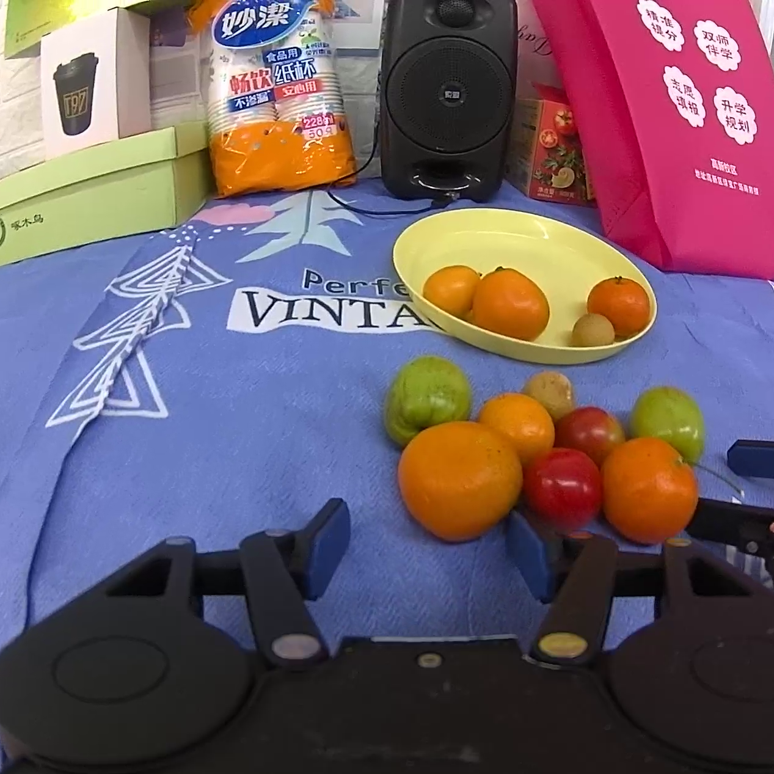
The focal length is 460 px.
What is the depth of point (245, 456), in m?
0.18
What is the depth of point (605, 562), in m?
0.09
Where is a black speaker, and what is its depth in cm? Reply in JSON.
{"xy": [449, 54], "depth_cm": 32.3}
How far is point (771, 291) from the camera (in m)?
0.38
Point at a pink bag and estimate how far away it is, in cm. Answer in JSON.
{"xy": [673, 94], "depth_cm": 32.3}
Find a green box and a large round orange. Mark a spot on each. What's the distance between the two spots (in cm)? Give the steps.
Green box: at (140, 183), depth ≈ 30.6 cm
Large round orange: at (459, 473), depth ≈ 14.8 cm
Offset across the image ≈ 33.7 cm
Depth offset = 30.6 − 14.8 = 15.8 cm
Total distance = √(offset across the image² + depth offset²) = √(33.7² + 15.8²) = 37.2 cm
